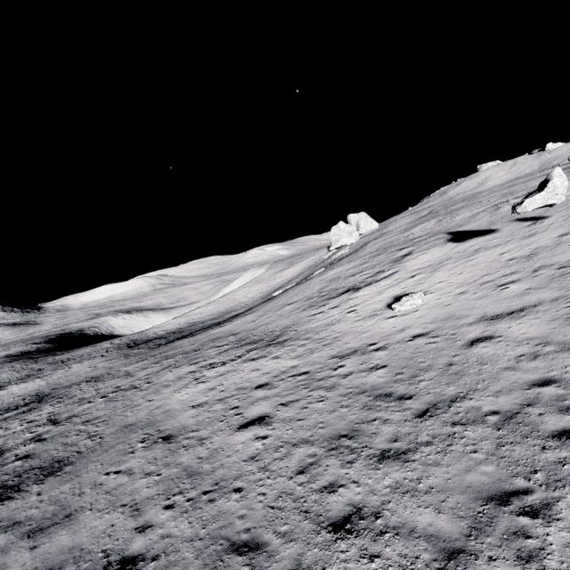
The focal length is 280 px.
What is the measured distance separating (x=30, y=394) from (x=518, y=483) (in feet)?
160

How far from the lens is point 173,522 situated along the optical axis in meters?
8.34

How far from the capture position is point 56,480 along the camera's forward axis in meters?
12.8

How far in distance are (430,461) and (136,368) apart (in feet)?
101

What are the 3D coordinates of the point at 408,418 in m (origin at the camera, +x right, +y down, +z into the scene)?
(3.91, 4.22, 9.02)

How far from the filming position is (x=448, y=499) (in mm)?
6277

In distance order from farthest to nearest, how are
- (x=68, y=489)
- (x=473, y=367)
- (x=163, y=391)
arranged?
(x=163, y=391) > (x=68, y=489) > (x=473, y=367)

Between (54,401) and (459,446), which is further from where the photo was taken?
(54,401)

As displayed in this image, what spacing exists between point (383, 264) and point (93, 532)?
2699 centimetres

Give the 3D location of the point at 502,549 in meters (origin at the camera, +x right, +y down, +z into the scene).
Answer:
(3.91, 4.76, 5.12)

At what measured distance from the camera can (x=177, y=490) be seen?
961 centimetres

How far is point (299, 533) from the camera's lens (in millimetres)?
6730

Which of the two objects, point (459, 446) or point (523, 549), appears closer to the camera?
point (523, 549)

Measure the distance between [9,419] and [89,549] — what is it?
25.8 m

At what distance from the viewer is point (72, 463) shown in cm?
1389

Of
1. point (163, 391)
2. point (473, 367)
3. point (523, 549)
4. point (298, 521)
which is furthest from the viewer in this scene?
point (163, 391)

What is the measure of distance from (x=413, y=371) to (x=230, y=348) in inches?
643

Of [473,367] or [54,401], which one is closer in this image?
[473,367]

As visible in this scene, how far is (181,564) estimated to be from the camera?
6.99 meters

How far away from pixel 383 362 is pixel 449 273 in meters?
10.3

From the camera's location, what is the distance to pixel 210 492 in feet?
29.5

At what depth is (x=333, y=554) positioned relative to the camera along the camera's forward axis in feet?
19.8

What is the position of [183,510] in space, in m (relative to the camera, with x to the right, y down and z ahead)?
(-3.09, 6.85, 8.65)
